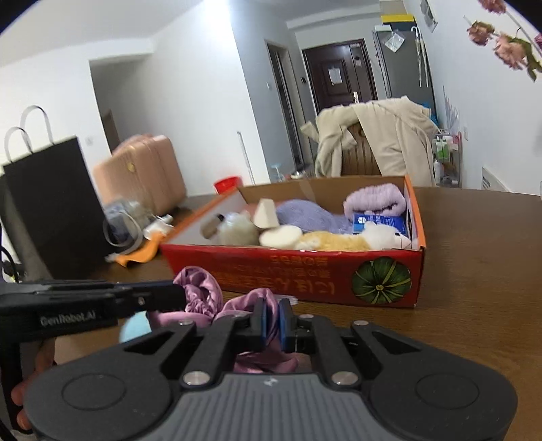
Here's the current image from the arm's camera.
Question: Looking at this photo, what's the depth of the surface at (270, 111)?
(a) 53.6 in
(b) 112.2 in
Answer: b

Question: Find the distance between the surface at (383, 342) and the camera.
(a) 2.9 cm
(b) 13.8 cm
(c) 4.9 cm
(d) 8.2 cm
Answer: d

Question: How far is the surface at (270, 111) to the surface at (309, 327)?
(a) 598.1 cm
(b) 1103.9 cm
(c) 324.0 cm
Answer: c

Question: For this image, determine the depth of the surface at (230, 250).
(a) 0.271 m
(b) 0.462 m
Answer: a

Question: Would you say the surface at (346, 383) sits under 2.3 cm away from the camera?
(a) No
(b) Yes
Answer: a

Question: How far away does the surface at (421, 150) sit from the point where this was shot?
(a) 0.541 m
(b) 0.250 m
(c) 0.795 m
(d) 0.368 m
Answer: c

